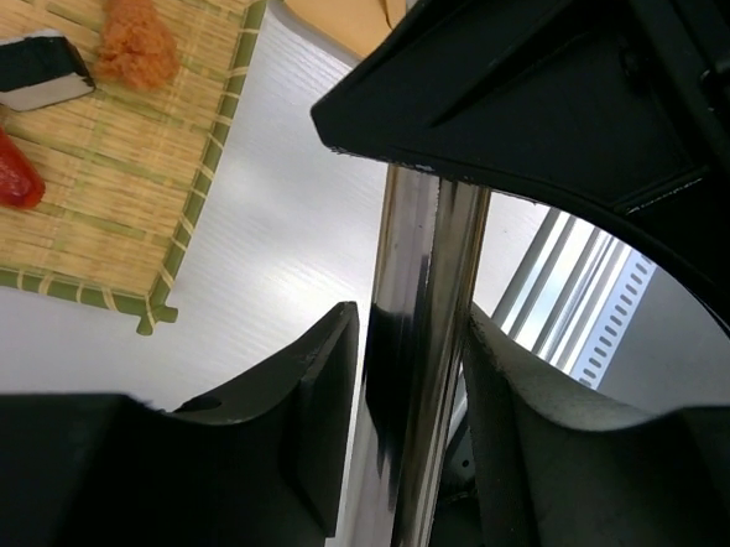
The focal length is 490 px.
Please say whether the food located at 139,58 lies to the right of the robot's hand.
no

How much approach distance remains between the fingertips and the food located at 139,58?
Still 14.5cm.

